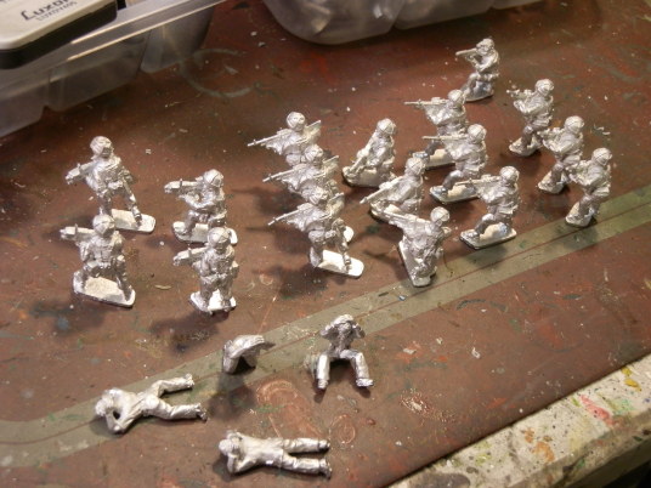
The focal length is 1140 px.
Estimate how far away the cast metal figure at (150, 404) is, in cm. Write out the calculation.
Endpoints: (94, 406), (193, 387)
Actual size ~ 2.1 cm
Apparent size = sqrt((193 - 94)**2 + (406 - 387)**2) = 101 px
Distance from the camera = focal length * actual size / apparent size = 1140 * 2.1 / 101 = 23.7 cm
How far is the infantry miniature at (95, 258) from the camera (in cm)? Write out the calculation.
Endpoints: (98, 213), (120, 306)
Actual size ~ 2.0 cm
Apparent size = sqrt((120 - 98)**2 + (306 - 213)**2) = 96 px
Distance from the camera = focal length * actual size / apparent size = 1140 * 2.0 / 96 = 23.8 cm
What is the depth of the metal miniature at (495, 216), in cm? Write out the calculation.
Endpoints: (502, 167), (495, 245)
Actual size ~ 2.0 cm
Apparent size = sqrt((502 - 495)**2 + (245 - 167)**2) = 78 px
Distance from the camera = focal length * actual size / apparent size = 1140 * 2.0 / 78 = 29.2 cm
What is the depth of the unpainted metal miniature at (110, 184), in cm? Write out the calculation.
Endpoints: (77, 163), (152, 231)
Actual size ~ 2.3 cm
Apparent size = sqrt((152 - 77)**2 + (231 - 163)**2) = 101 px
Distance from the camera = focal length * actual size / apparent size = 1140 * 2.3 / 101 = 26.0 cm
